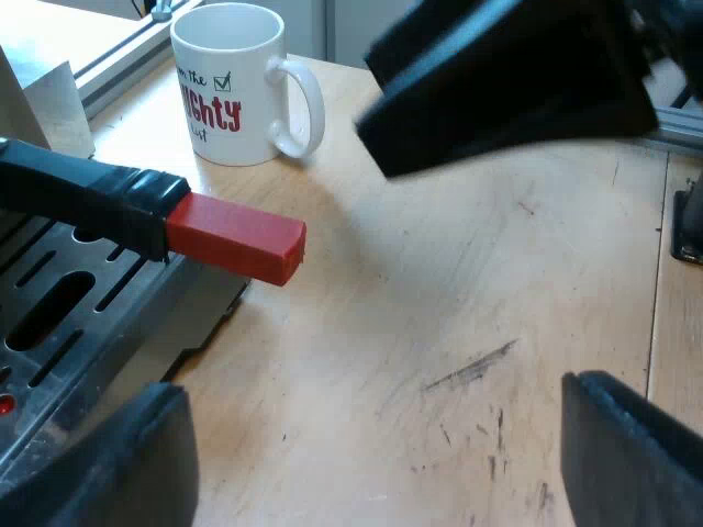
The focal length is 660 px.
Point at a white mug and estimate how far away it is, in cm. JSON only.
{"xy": [233, 65], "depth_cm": 46.0}
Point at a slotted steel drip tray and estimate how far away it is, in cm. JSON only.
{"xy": [101, 321], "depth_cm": 32.7}
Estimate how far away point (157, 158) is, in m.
0.525
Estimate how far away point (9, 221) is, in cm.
37.8
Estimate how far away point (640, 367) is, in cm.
39.0
